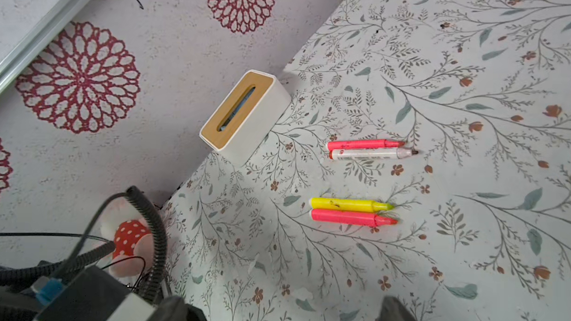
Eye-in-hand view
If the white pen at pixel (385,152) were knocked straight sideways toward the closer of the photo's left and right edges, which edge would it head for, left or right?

right

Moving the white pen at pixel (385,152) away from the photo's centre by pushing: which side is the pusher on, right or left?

left

